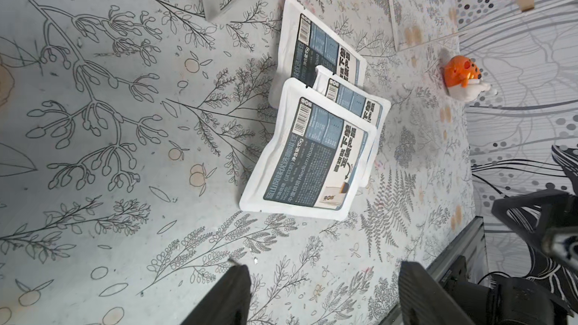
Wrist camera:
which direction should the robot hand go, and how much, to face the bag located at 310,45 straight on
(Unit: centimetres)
In the wrist camera view, aligning the jaws with the bag located at 310,45 takes a move of 1.0 centimeters left and 4.6 centimeters up.

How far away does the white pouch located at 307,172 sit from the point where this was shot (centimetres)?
The estimated depth of the white pouch located at 307,172 from the camera is 21.4 centimeters.

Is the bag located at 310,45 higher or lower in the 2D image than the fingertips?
In the 2D image, the bag located at 310,45 appears higher than the fingertips.

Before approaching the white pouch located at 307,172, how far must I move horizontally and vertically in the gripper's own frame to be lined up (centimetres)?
The alignment correction needed for the white pouch located at 307,172 in the end effector's frame is 1.1 centimeters left and 3.9 centimeters down.

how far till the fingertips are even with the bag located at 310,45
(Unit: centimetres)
Ignoring sideways offset, the bag located at 310,45 is ahead of the fingertips along the approach axis by 18.4 centimeters.

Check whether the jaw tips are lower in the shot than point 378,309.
No.

